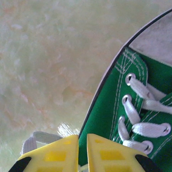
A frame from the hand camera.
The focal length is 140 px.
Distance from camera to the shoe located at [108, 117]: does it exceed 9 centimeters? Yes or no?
yes
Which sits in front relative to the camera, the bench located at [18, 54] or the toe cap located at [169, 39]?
the toe cap
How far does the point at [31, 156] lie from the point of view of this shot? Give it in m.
0.063 meters
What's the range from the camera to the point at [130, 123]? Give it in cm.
10.0 centimeters
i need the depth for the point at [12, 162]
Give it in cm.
20.3 centimeters
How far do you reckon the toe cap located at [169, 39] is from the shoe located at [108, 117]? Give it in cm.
7.5 centimeters
